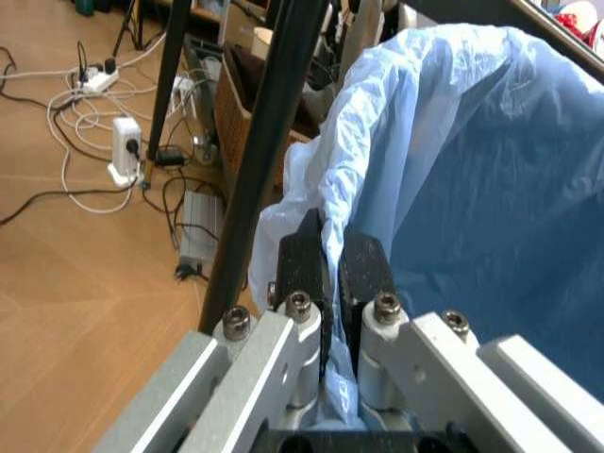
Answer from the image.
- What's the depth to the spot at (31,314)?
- 704 millimeters, roughly.
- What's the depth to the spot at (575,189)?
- 172 millimeters, roughly.
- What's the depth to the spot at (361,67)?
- 134 millimeters, roughly.
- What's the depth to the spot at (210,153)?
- 1282 millimeters, roughly.
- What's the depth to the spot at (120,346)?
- 734 millimeters, roughly.
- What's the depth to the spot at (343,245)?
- 101 millimeters, roughly.
